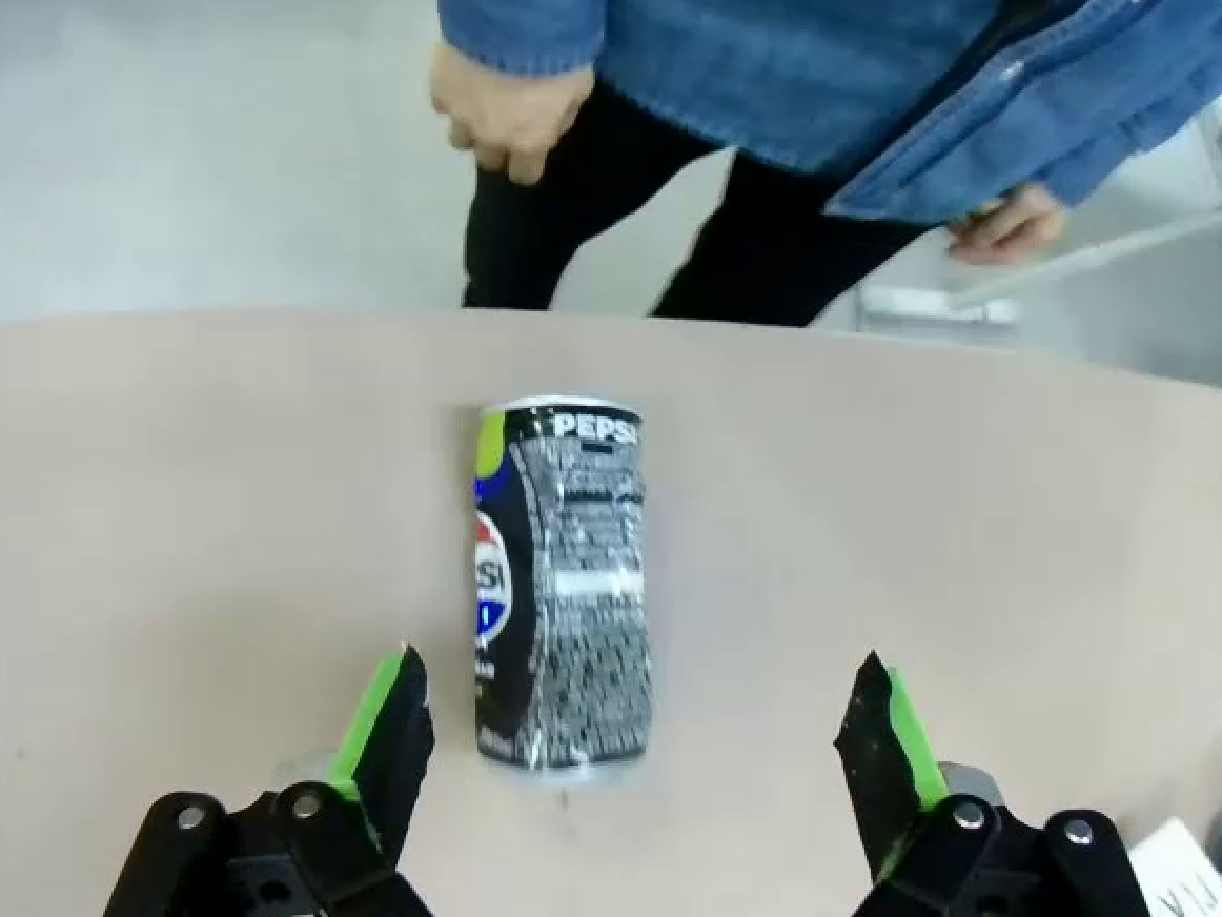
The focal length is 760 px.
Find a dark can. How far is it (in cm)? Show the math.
Location: (562, 629)
Opposite edges: (563, 398), (563, 768)
Apparent size = 768 - 398 = 370 px
Physical size ≈ 10.6 cm
Depth = focal length × physical size / apparent size = 760 × 10.6 / 370 = 21.8 cm
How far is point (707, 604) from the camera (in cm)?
28.3
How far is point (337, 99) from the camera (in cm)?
113.1
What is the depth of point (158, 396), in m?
0.226
